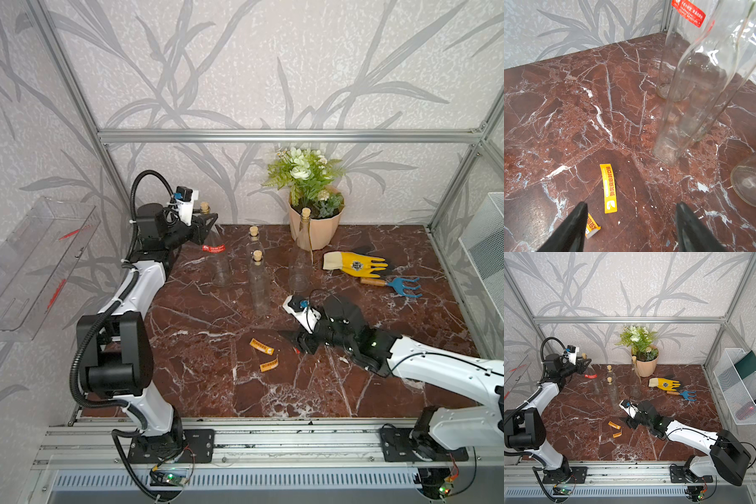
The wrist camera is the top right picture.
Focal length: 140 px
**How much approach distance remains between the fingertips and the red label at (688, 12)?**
The approach depth from the fingertips to the red label at (688, 12) is about 229 mm.

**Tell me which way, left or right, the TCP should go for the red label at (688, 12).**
Relative to the gripper, the red label at (688, 12) is on the right.

